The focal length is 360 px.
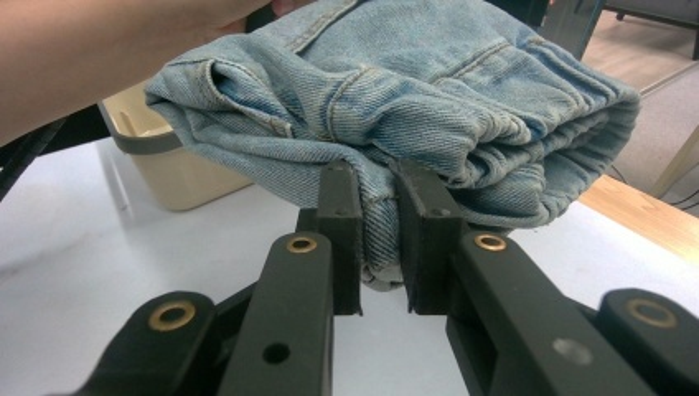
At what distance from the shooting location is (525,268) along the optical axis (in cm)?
6.7

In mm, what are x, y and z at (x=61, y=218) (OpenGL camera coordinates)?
(-280, -20, -347)

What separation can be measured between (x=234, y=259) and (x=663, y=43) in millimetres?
3641

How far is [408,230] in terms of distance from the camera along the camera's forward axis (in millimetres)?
91

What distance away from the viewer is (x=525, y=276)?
0.06 m

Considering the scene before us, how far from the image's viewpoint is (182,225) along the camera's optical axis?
0.34 m

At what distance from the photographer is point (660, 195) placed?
4.437 ft

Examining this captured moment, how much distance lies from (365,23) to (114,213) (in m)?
0.32

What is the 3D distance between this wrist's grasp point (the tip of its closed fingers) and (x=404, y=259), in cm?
2.2

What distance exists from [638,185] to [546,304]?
5.943ft

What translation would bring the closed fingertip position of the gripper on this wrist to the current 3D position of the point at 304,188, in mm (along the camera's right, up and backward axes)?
(-24, 10, -9)

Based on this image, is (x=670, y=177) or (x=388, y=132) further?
(x=670, y=177)

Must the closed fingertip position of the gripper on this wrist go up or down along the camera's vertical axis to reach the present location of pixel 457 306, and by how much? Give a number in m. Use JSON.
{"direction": "down", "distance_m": 0.017}

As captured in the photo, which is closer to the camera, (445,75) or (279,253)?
(279,253)

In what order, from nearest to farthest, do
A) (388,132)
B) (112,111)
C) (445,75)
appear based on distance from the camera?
(388,132) < (445,75) < (112,111)

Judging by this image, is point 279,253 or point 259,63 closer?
point 279,253

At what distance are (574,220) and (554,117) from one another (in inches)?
10.53

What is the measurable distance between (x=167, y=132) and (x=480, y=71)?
24.7 centimetres

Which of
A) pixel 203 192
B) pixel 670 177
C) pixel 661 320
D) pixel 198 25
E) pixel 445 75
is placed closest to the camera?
pixel 661 320

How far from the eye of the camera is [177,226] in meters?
0.34

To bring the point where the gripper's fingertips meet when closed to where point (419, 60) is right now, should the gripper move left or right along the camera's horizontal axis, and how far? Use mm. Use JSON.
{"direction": "right", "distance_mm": 19}

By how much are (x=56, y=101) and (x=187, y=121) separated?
13.4 cm

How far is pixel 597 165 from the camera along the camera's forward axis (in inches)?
5.97

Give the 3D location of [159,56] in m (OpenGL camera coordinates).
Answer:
(-0.121, 0.090, -0.227)

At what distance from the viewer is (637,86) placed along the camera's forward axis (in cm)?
215.2

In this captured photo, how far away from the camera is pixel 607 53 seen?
2.56m

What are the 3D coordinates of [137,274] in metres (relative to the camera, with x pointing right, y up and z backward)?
(-0.176, -0.064, -0.296)
